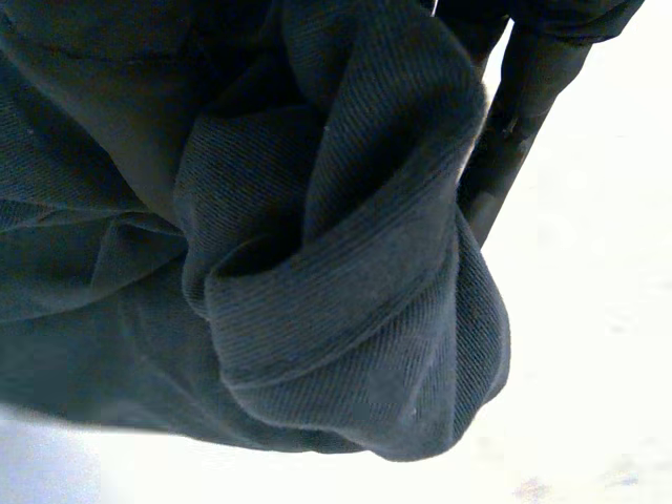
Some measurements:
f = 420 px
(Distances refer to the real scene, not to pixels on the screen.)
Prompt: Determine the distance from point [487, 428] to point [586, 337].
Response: 16.6 cm

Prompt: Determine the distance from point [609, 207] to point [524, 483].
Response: 36.0 cm

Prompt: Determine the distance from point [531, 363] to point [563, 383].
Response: 4.1 cm

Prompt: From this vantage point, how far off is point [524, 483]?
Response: 48.7 cm

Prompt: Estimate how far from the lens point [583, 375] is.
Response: 49.7 cm

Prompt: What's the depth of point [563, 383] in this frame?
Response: 50.0 cm

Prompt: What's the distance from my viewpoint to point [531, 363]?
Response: 51.3 cm

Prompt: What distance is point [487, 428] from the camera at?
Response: 51.0 cm

